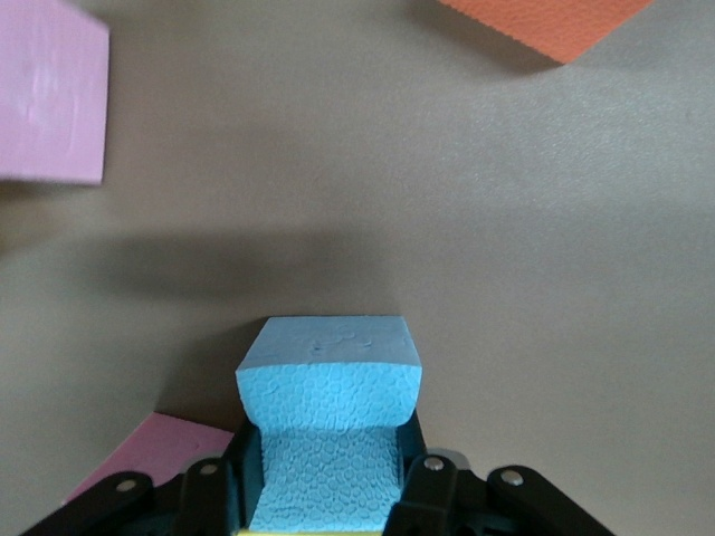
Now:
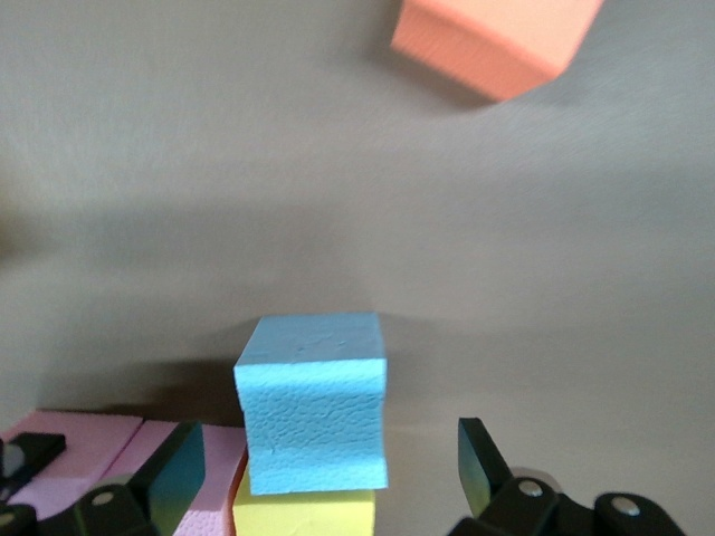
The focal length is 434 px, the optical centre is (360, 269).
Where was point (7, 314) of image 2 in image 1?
[2, 299]
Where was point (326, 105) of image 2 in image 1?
[360, 68]
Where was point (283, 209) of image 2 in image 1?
[307, 186]
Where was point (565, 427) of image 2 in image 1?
[638, 460]
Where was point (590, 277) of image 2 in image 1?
[671, 276]
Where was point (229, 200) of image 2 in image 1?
[247, 175]
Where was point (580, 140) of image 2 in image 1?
[660, 110]
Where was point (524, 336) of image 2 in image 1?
[588, 346]
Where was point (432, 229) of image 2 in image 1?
[480, 213]
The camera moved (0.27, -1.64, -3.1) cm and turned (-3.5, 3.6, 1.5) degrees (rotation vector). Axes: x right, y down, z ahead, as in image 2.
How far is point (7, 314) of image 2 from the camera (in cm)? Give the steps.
In image 1: (2, 299)
Lens distortion: small
Without the rotation = (2, 299) rotated by (3.5, -3.6, -1.5) degrees = (-45, 284)
Parallax in x = -45 - 7 = -52 px
Pixels from centre = -45 - 360 = -405 px
Depth = (focal length * move right - pixels from centre * move ahead) / parallax = (434 * 0.27 - (-405) * (-3.1)) / (-52) = (117.18 - 1255.5) / (-52) = -1138.32 / (-52) = 21.9 cm
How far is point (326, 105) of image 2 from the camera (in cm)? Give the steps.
In image 1: (360, 68)
Lens distortion: small
Without the rotation = (360, 68) rotated by (3.5, -3.6, -1.5) degrees = (326, 35)
Parallax in y = 35 - 105 = -70 px
Pixels from centre = 35 - 269 = -234 px
Depth = (focal length * move down - pixels from centre * move ahead) / parallax = (434 * (-1.64) - (-234) * (-3.1)) / (-70) = (-711.76 - 725.4) / (-70) = -1437.16 / (-70) = 20.5 cm
